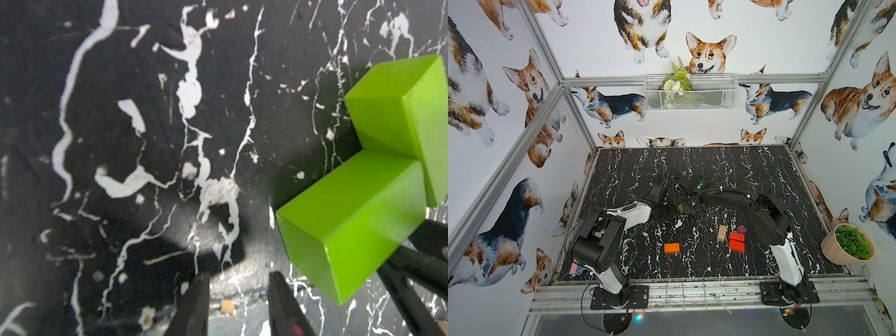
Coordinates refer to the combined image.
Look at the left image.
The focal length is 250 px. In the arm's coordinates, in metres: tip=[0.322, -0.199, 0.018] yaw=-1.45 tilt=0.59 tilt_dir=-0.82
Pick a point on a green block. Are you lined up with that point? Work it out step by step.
Green block: pixel (405, 167)
Where the gripper would land: (231, 275)
Offset right in the image ≈ 0.064 m
Offset up in the image ≈ 0.042 m
Image right, in the arm's axes = (cos(yaw), sin(yaw)) = (cos(-1.45), sin(-1.45)) = (0.121, -0.993)
Image up, in the arm's axes = (-sin(yaw), cos(yaw)) = (0.993, 0.121)
Move = offset right × image right + offset up × image up = 0.064 × (0.121, -0.993) + 0.042 × (0.993, 0.121) = (0.049, -0.058) m
Goal = tip + move = (0.322, -0.199) + (0.049, -0.058) = (0.371, -0.257) m
Distance to move = √(0.049² + (-0.058)²) = 0.076 m
Lined up (within 0.02 m)? 0.076 ≥ 0.02, so no
